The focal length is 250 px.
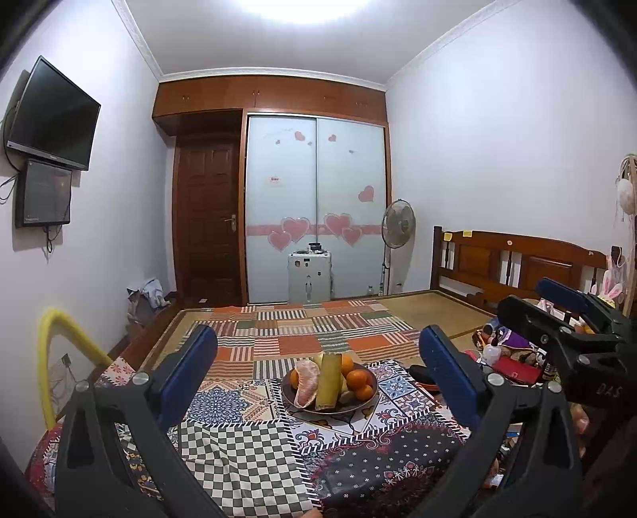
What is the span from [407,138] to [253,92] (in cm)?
161.3

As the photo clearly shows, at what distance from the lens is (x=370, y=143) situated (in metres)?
2.394

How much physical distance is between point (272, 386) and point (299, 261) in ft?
5.168

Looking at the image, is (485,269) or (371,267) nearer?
(485,269)

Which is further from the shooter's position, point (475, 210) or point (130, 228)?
point (130, 228)

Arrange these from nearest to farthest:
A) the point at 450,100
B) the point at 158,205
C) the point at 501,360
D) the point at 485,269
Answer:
1. the point at 501,360
2. the point at 485,269
3. the point at 450,100
4. the point at 158,205

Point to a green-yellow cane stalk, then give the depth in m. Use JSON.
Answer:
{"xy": [330, 380], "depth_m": 0.390}

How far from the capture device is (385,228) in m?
1.973

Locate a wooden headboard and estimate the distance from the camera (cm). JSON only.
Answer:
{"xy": [517, 259], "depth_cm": 109.5}

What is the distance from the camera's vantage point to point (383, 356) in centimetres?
92.3

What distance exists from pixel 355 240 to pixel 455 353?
2.426 metres

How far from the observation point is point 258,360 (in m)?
0.900

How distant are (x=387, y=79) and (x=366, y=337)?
265.9 centimetres

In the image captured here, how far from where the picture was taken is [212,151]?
257.0cm

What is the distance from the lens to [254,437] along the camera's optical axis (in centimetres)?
31.7

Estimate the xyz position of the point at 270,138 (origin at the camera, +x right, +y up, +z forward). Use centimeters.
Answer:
(-47.8, 116.8, 216.9)

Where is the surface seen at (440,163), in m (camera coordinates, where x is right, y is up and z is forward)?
(0.982, 0.761, 1.711)

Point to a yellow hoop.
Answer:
(52, 358)

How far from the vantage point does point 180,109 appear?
1840 millimetres

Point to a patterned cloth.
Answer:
(247, 469)

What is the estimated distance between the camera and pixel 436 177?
1770 millimetres

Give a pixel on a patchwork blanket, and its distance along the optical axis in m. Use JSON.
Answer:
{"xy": [318, 330], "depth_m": 1.185}
